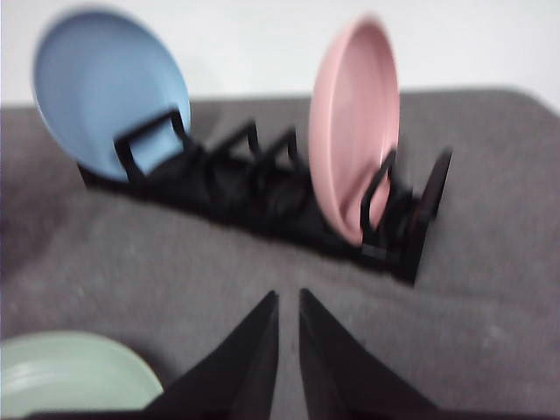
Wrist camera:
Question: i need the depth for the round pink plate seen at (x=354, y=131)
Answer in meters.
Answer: Approximately 0.396 m.

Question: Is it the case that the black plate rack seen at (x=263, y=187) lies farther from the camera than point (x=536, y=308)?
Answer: Yes.

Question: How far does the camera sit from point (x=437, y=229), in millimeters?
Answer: Approximately 409 mm.

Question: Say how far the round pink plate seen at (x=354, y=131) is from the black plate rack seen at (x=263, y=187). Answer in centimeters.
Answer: Approximately 11.5 cm.

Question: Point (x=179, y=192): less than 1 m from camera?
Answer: Yes.

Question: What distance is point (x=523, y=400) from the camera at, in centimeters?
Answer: Approximately 26.5 cm.

